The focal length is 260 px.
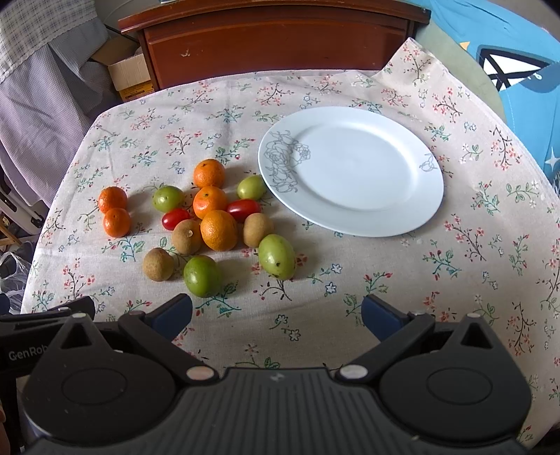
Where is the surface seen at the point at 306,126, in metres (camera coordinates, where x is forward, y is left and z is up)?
(0.299, -0.037, 0.133)

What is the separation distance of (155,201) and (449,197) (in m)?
0.316

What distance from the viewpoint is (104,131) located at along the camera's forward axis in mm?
340

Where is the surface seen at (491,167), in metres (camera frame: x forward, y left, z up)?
(0.228, -0.261, 0.083)

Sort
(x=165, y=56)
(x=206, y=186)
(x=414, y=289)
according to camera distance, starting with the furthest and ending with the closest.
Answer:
1. (x=165, y=56)
2. (x=206, y=186)
3. (x=414, y=289)

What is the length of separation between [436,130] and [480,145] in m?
0.078

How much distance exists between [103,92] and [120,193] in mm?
420

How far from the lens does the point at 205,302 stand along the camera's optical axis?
0.647 ft

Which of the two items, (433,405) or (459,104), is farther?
(459,104)

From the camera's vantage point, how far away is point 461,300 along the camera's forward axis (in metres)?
0.185

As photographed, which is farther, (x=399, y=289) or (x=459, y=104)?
(x=459, y=104)

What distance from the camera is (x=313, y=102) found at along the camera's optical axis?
337 mm

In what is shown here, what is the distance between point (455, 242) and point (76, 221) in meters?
0.423

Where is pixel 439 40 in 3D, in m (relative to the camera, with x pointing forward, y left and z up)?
(0.259, -0.254, 0.305)

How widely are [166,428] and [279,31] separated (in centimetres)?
44.8

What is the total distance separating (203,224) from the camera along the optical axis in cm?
20.5

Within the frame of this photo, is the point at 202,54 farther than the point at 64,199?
Yes

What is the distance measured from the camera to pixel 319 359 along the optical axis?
171mm

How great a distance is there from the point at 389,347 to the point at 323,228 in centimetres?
17.2

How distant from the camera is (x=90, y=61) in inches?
14.69

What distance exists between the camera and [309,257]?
217 mm

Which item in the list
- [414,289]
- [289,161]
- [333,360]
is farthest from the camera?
[289,161]

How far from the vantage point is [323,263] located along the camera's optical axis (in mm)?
213
